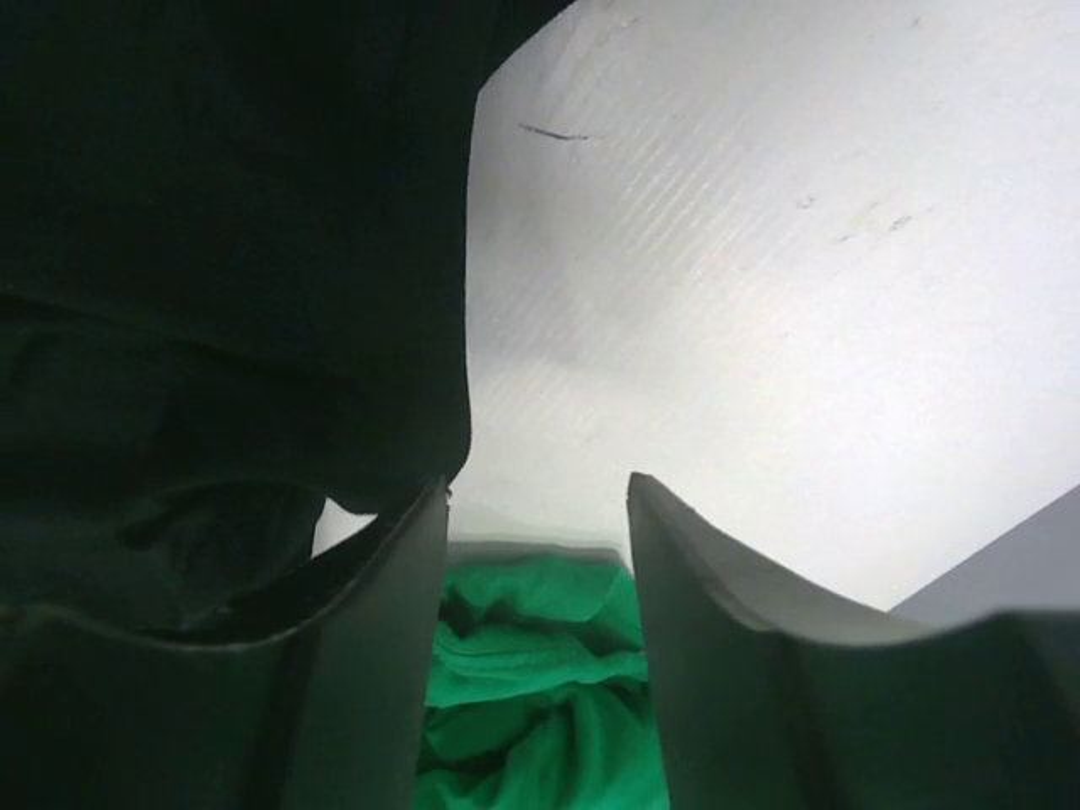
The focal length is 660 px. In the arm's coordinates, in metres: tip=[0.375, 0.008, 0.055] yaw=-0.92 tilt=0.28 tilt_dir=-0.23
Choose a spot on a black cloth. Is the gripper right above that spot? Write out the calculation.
Black cloth: at (238, 172)
Going straight down, the gripper lands at: (506, 387)
Error right in the picture ~ -0.048 m
Error up in the picture ~ 0.067 m
Picture right, in the arm's axes = (cos(yaw), sin(yaw)) = (cos(-0.92), sin(-0.92)) = (0.606, -0.796)
Picture up, in the arm's axes = (-sin(yaw), cos(yaw)) = (0.796, 0.606)
Move = error right * picture right + error up * picture up = -0.048 * (0.606, -0.796) + 0.067 * (0.796, 0.606) = (0.024, 0.079) m
New position = tip + move = (0.375, 0.008) + (0.024, 0.079) = (0.399, 0.087) m
Distance to move = sqrt(0.024**2 + 0.079**2) = 0.083 m
Lined up (within 0.02 m)? 0.083 >= 0.02, so no
